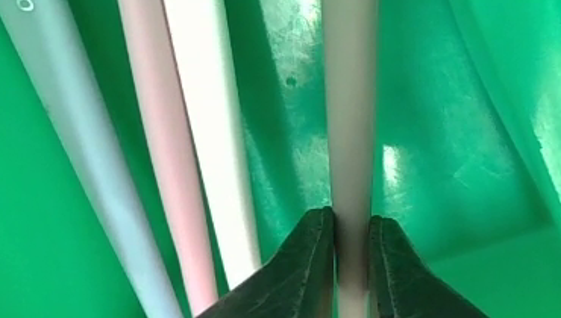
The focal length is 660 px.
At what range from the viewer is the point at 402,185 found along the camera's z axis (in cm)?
17.5

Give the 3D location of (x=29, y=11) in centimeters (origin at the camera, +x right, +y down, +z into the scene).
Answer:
(-5.3, -3.2, 14.7)

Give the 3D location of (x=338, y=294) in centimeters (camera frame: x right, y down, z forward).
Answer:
(1.3, 2.9, 14.1)

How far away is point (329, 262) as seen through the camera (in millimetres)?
129

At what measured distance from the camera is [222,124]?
14.7 centimetres

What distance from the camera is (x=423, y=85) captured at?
6.37 inches

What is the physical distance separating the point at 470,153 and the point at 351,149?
0.172 ft

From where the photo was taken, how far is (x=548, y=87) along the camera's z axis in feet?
0.257

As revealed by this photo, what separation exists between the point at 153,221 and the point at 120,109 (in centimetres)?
3.0

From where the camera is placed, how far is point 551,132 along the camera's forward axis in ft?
0.266

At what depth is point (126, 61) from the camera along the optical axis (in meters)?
0.166

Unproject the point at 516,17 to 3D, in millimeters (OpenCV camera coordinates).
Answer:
(28, -17, 76)

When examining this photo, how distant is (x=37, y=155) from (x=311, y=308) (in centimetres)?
8.0

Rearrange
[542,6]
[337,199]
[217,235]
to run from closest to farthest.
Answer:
[542,6]
[337,199]
[217,235]

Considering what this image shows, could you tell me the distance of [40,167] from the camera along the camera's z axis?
0.147m

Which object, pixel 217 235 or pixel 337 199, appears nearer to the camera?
pixel 337 199

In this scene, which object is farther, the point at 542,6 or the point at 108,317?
the point at 108,317

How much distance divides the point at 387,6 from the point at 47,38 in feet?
0.250

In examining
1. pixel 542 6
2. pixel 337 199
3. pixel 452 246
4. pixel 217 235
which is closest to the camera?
pixel 542 6

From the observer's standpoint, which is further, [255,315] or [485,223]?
[485,223]

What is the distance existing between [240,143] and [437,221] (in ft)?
0.205

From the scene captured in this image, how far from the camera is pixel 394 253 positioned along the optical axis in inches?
4.36
